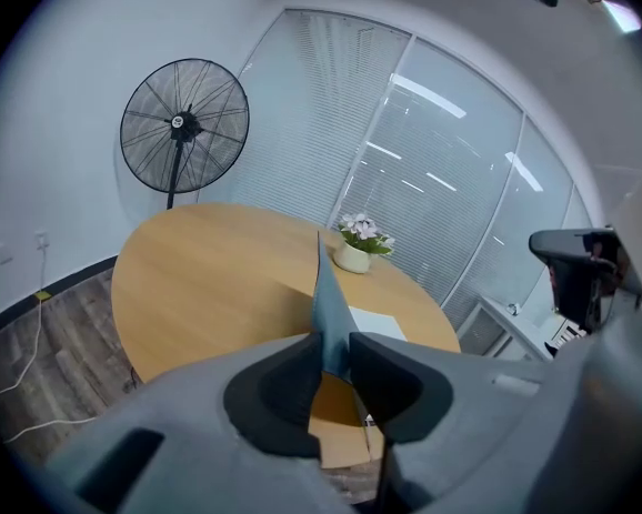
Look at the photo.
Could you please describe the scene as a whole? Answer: The scene is an indoor room with pale walls, a dark wood-look floor and a large glass partition with blinds. A rounded wooden table holds a small white pot of flowers, and a black fan stands behind it. Grey and black gripper parts fill the lower portion of the view.
How far into the scene is the pot at (x=357, y=255), counting from the camera? Round it. Answer: Estimated at 52 cm.
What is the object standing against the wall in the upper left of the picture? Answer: It is a black fan with a round wire guard.
I'd like the distance from the camera to the point at (x=385, y=202). Round it. Answer: 100 cm from the camera.
Which object lies further away from the lens, the point at (x=387, y=201) or the point at (x=360, y=313)? Answer: The point at (x=387, y=201) is further.
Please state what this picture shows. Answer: The picture shows a wide-angle view of a gripper over a light wooden table in a room with a glass partition.
